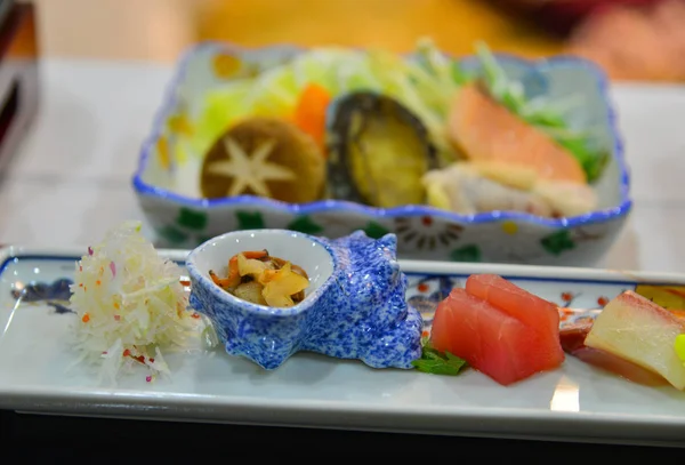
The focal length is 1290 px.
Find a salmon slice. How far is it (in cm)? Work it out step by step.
Pixel: (507, 137)
Edges: (450, 107), (586, 181)
Apparent size = sqrt((586 - 450)^2 + (181 - 107)^2) = 155 px
Real size ≈ 7.0 cm
Distance = focal length * real size / apparent size = 1290 * 7.0 / 155 = 58.3 cm
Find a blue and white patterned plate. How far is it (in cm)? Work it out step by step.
Pixel: (345, 217)
Edges: (139, 159), (629, 197)
Apparent size = sqrt((629 - 139)^2 + (197 - 159)^2) = 491 px
Real size ≈ 20.1 cm
Distance = focal length * real size / apparent size = 1290 * 20.1 / 491 = 52.8 cm
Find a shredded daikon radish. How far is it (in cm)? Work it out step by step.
Pixel: (129, 304)
Edges: (117, 226), (148, 381)
Apparent size = sqrt((148 - 117)^2 + (381 - 226)^2) = 158 px
Real size ≈ 5.5 cm
Distance = focal length * real size / apparent size = 1290 * 5.5 / 158 = 44.9 cm
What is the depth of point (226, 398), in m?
0.436
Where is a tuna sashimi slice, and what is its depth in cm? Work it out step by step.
Pixel: (491, 339)
Edges: (435, 312), (554, 368)
Apparent size = sqrt((554 - 435)^2 + (368 - 312)^2) = 132 px
Real size ≈ 4.6 cm
Distance = focal length * real size / apparent size = 1290 * 4.6 / 132 = 45.0 cm
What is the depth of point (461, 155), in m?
0.588
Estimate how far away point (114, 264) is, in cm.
45.0
